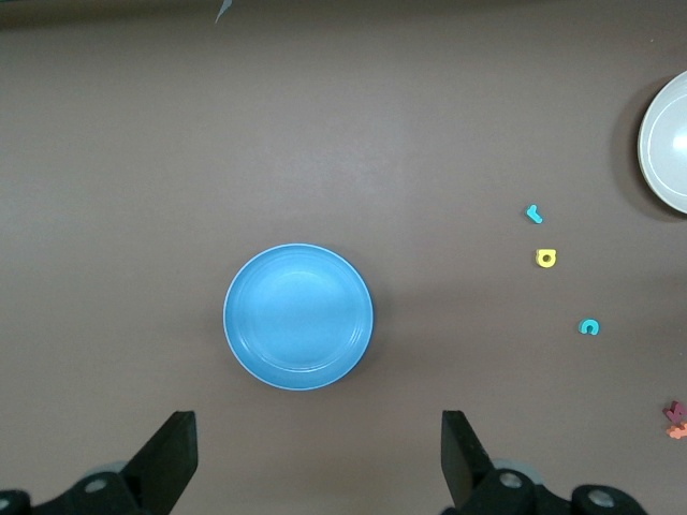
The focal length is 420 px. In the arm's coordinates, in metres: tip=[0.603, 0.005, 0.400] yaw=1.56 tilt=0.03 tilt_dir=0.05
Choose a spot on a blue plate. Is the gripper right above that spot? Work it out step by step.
Blue plate: pixel (296, 305)
Where the gripper would land: (339, 274)
Error right in the image ≈ -0.059 m
Error up in the image ≈ -0.043 m
Image right, in the arm's axes = (cos(yaw), sin(yaw)) = (cos(1.56), sin(1.56)) = (0.011, 1.000)
Image up, in the arm's axes = (-sin(yaw), cos(yaw)) = (-1.000, 0.011)
Move = error right × image right + error up × image up = -0.059 × (0.011, 1.000) + (-0.043) × (-1.000, 0.011) = (0.042, -0.059) m
New position = tip + move = (0.603, 0.005) + (0.042, -0.059) = (0.645, -0.054) m
Distance to move = √(0.042² + (-0.059)²) = 0.072 m
Lined up (within 0.02 m)? 0.072 ≥ 0.02, so no
